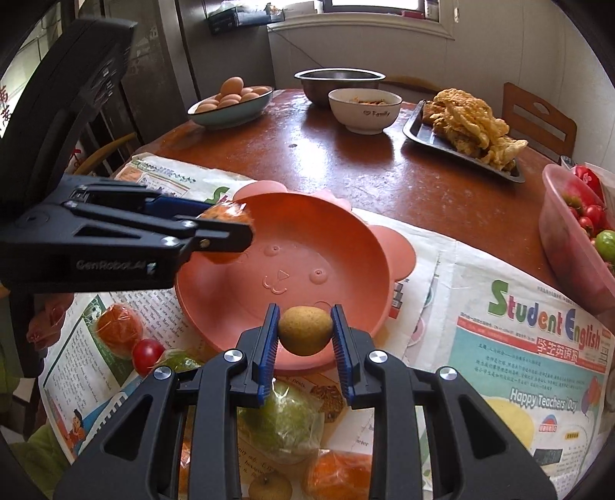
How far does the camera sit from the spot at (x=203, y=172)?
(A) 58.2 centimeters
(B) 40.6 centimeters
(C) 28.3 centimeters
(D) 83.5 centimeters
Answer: C
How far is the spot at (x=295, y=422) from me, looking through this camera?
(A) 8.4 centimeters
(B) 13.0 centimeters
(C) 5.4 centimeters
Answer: A
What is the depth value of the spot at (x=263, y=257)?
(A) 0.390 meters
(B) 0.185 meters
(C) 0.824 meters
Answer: B
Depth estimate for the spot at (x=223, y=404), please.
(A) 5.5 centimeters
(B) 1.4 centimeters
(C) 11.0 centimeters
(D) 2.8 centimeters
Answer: A
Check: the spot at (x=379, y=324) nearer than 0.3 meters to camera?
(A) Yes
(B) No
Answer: A
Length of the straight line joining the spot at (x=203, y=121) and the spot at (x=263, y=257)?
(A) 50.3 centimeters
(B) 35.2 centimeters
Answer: B
